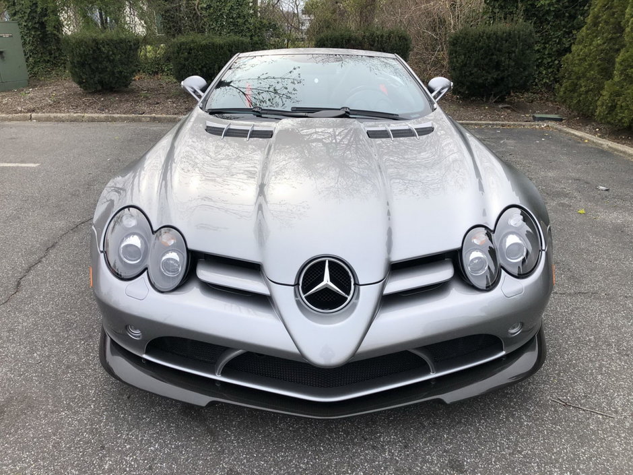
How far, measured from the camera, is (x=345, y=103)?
3.00m

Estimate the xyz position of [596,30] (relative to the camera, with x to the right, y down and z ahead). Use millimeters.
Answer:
(4417, -3256, 7469)

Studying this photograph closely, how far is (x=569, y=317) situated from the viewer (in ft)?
8.87

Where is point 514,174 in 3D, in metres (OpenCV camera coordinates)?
(0.99, -0.32, 2.37)

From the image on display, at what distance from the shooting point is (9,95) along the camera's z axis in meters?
9.93

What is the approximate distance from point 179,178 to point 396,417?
140cm

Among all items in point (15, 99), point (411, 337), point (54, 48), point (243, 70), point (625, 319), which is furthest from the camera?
point (54, 48)

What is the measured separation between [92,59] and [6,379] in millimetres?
8442

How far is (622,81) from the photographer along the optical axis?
22.0 ft

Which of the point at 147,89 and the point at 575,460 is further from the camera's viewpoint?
the point at 147,89

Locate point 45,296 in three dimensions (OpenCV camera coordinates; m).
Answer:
(-1.66, 0.36, 2.90)

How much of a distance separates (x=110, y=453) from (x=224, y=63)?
8.30m

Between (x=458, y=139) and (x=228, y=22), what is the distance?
9653 mm

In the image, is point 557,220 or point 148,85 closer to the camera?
point 557,220

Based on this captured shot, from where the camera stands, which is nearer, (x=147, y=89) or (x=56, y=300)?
(x=56, y=300)

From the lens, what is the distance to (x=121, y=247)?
1.86 meters

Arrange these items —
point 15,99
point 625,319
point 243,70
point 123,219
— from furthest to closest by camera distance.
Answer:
point 15,99
point 243,70
point 625,319
point 123,219

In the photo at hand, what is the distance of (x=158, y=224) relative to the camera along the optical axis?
1.88 metres

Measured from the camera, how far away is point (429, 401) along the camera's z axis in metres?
1.77

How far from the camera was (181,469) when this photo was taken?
1758 mm

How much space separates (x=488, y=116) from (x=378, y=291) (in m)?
7.92

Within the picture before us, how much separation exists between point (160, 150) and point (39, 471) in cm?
154

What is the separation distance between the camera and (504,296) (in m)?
1.75
